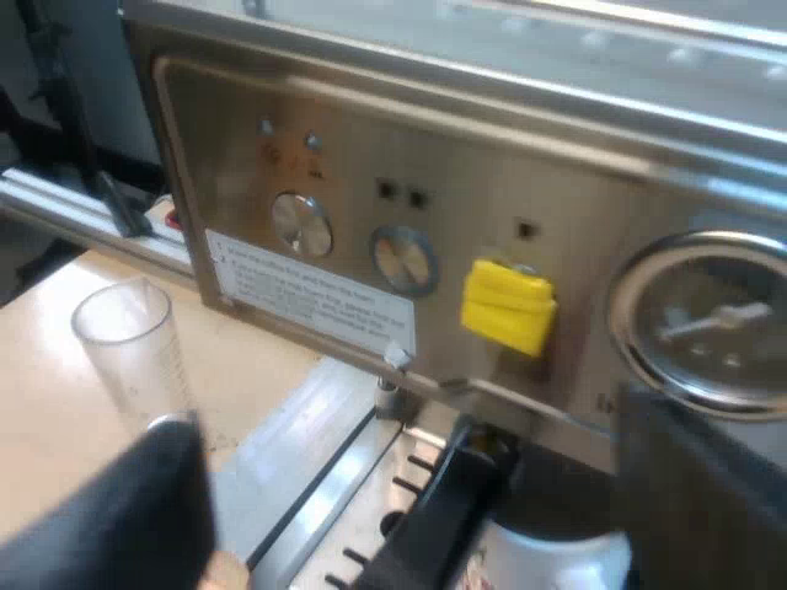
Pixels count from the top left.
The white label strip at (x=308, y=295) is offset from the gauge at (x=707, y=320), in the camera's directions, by 0.089 m to the left, 0.006 m up and 0.058 m forward.
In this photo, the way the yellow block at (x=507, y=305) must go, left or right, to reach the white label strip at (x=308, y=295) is left.
